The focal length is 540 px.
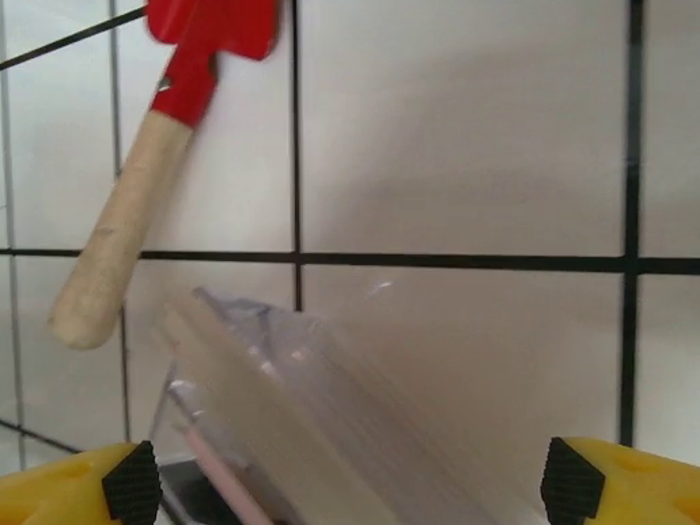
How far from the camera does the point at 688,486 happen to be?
0.071m

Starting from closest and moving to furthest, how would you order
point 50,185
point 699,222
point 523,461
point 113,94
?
point 699,222
point 523,461
point 113,94
point 50,185

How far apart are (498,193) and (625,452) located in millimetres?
78

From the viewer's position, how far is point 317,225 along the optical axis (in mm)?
177

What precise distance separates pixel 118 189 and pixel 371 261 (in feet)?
0.313

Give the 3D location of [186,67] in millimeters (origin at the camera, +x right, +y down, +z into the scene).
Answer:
(-58, -69, 189)

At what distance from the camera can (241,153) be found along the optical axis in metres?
0.193

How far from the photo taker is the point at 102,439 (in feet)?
0.821

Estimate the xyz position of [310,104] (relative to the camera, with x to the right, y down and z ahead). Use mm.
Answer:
(-13, -52, 175)

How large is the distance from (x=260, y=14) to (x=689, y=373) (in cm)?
16.1

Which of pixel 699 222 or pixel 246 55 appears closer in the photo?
pixel 699 222

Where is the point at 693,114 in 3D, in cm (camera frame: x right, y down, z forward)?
(7.6, -3.3, 12.0)

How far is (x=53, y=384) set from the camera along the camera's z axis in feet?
0.892

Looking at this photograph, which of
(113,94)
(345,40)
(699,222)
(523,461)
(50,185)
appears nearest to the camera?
(699,222)

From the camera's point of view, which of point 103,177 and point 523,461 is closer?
point 523,461

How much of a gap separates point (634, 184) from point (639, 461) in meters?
0.072

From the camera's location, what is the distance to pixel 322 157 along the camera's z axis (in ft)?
0.571

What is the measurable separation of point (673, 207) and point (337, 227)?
0.092 metres

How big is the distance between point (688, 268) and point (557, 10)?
0.069 m

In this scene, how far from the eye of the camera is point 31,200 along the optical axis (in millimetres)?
274

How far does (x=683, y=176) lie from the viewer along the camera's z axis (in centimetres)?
12.2

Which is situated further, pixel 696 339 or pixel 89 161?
pixel 89 161

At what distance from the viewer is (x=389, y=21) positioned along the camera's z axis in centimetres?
15.9
